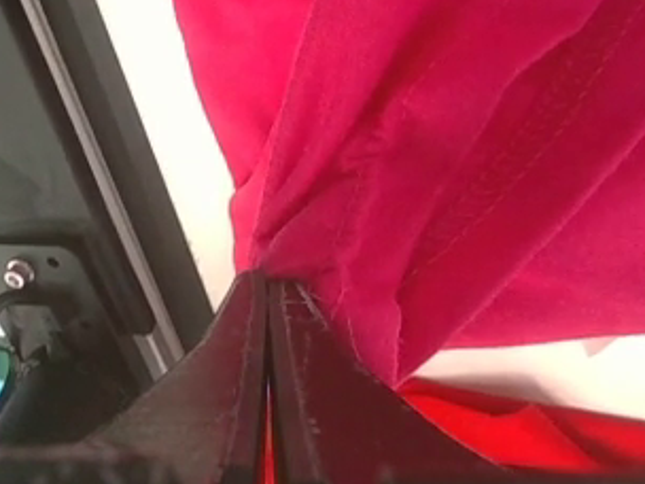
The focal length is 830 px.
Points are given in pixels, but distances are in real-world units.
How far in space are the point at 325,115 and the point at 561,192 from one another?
8.7cm

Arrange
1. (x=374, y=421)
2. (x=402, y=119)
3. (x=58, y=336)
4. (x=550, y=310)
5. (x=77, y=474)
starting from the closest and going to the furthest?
(x=77, y=474)
(x=374, y=421)
(x=402, y=119)
(x=550, y=310)
(x=58, y=336)

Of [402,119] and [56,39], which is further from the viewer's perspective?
[56,39]

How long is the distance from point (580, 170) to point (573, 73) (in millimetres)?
26

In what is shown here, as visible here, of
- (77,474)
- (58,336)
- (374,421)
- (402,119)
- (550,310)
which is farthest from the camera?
(58,336)

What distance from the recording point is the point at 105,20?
0.278m

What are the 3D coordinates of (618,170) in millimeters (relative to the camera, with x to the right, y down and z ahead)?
(83, -21, 249)

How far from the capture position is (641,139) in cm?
24.6

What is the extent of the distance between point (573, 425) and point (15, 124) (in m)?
0.256

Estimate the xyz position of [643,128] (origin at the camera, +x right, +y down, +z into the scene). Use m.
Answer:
(0.086, -0.031, 0.235)

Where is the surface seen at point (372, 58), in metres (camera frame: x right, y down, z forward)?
(0.010, -0.039, 0.178)

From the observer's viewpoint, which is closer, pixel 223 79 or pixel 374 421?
pixel 374 421

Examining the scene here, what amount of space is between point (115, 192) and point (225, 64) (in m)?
0.092

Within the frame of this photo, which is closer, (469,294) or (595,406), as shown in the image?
(469,294)

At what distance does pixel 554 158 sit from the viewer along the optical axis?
0.759 feet

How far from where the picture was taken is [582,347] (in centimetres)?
32.6

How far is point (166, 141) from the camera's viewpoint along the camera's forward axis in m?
0.309

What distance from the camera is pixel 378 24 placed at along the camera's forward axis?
177 millimetres

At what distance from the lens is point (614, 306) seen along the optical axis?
0.267 m

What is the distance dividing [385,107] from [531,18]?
4.7 centimetres

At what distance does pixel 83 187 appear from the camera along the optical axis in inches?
13.19

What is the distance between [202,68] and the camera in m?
0.276

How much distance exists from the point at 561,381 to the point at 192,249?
156mm
